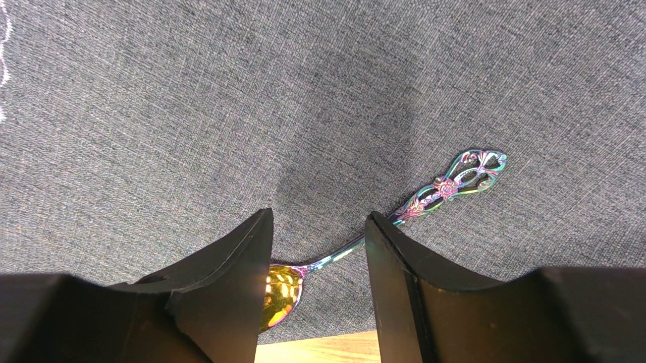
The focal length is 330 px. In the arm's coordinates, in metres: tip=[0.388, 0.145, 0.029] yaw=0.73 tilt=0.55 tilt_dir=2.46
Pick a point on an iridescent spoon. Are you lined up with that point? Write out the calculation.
Iridescent spoon: at (470, 178)
Going straight down, the gripper lands at: (320, 207)
Offset right in the picture: about 0.069 m
Offset up in the picture: about 0.016 m
Picture right, in the arm's axes = (cos(yaw), sin(yaw)) = (cos(0.73), sin(0.73)) = (0.745, 0.667)
Picture up, in the arm's axes = (-sin(yaw), cos(yaw)) = (-0.667, 0.745)
Move = offset right * picture right + offset up * picture up = 0.069 * (0.745, 0.667) + 0.016 * (-0.667, 0.745) = (0.041, 0.058) m
Goal = tip + move = (0.388, 0.145) + (0.041, 0.058) = (0.429, 0.203) m
Distance to move = sqrt(0.041^2 + 0.058^2) = 0.071 m
Lined up (within 0.02 m)? 0.071 >= 0.02, so no
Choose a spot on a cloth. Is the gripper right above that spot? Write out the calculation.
Cloth: at (200, 111)
Going straight down, the gripper lands at: (320, 207)
Offset right in the picture: about -0.054 m
Offset up in the picture: about 0.046 m
Picture right, in the arm's axes = (cos(yaw), sin(yaw)) = (cos(0.73), sin(0.73)) = (0.745, 0.667)
Picture up, in the arm's axes = (-sin(yaw), cos(yaw)) = (-0.667, 0.745)
Move = offset right * picture right + offset up * picture up = -0.054 * (0.745, 0.667) + 0.046 * (-0.667, 0.745) = (-0.071, -0.002) m
Goal = tip + move = (0.388, 0.145) + (-0.071, -0.002) = (0.317, 0.143) m
Distance to move = sqrt((-0.071)^2 + (-0.002)^2) = 0.071 m
Lined up (within 0.02 m)? 0.071 >= 0.02, so no
